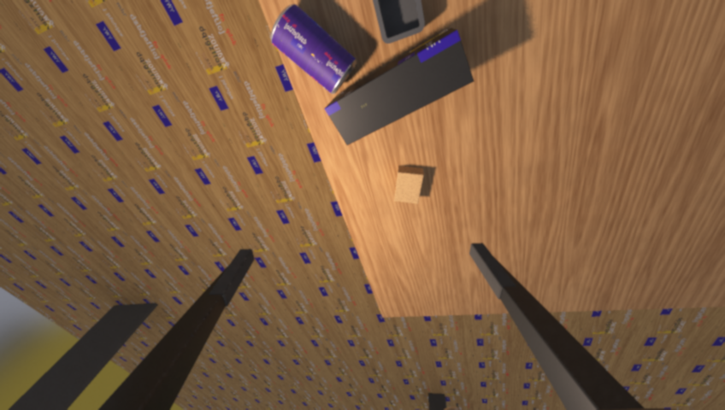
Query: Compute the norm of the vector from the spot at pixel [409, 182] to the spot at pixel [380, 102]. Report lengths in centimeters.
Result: 18.6
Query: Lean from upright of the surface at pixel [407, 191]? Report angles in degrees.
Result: 90
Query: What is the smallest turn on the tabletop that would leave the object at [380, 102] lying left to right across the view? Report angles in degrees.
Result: 30
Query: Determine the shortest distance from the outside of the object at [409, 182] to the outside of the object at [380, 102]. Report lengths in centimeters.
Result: 10.8
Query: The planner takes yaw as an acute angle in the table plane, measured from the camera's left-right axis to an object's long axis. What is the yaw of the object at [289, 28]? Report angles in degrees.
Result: 38
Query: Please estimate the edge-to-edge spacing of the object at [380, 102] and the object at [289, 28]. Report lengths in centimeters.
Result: 0.7
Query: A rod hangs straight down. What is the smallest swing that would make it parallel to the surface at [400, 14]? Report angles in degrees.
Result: 90
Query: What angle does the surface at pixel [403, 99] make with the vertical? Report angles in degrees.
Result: 90
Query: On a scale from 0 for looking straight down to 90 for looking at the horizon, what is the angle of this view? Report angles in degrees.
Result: 36
